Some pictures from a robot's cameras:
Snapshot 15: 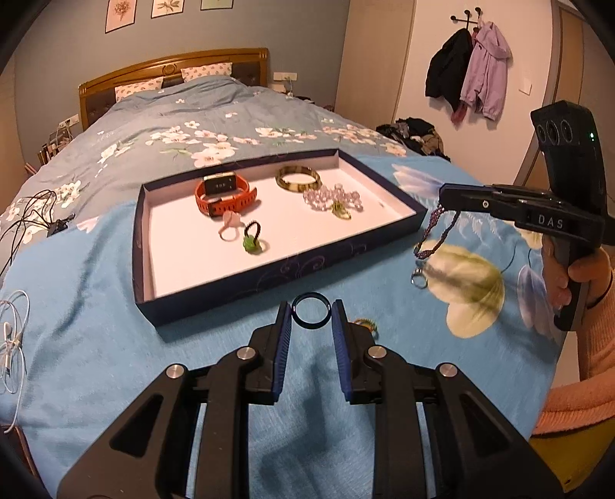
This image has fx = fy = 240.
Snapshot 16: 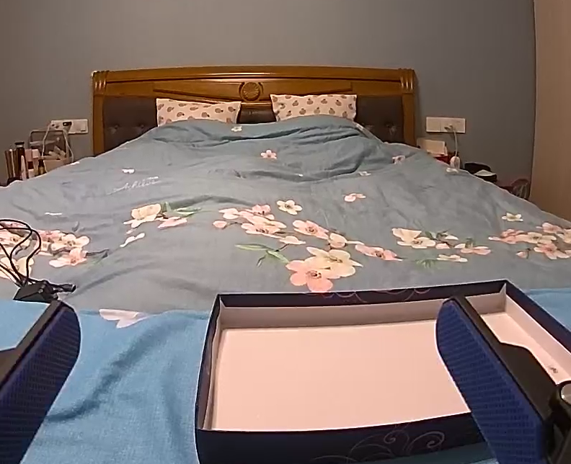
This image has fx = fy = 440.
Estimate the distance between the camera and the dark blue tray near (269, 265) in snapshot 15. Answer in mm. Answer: 167
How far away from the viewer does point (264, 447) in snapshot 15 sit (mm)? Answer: 99
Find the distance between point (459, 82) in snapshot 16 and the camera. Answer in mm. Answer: 2359
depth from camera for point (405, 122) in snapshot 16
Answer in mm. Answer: 2322
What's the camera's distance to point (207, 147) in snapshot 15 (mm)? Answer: 508
